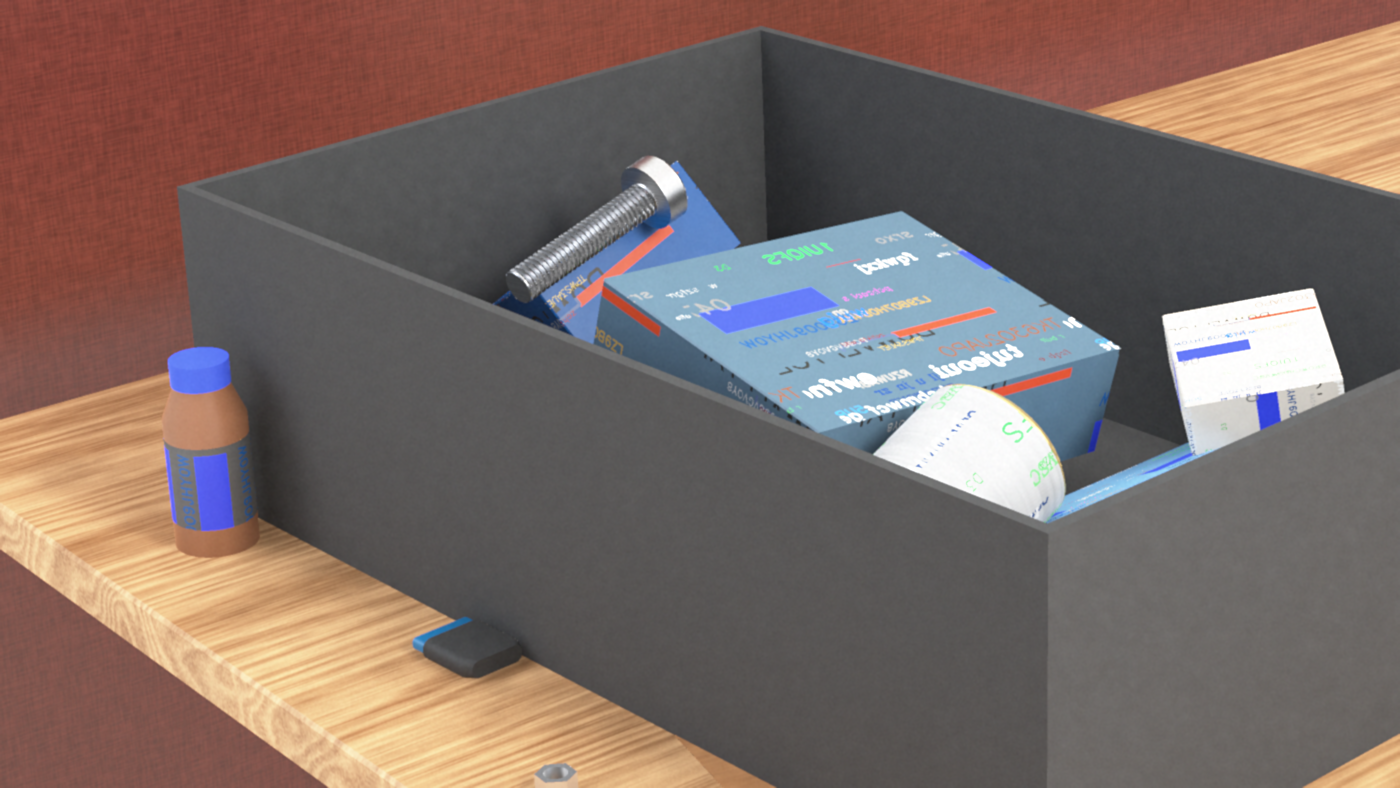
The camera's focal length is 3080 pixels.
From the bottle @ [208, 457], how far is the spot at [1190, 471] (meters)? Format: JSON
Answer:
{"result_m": 0.6}
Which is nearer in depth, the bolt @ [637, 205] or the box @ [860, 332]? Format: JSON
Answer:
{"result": "box"}
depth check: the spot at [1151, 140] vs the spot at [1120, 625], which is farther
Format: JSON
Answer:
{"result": "spot at [1151, 140]"}
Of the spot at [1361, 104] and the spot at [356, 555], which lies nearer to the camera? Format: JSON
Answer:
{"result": "spot at [356, 555]"}
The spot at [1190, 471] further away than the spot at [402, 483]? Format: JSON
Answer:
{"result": false}
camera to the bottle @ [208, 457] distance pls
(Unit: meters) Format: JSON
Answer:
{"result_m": 1.5}
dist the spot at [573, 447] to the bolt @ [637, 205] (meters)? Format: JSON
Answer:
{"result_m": 0.3}
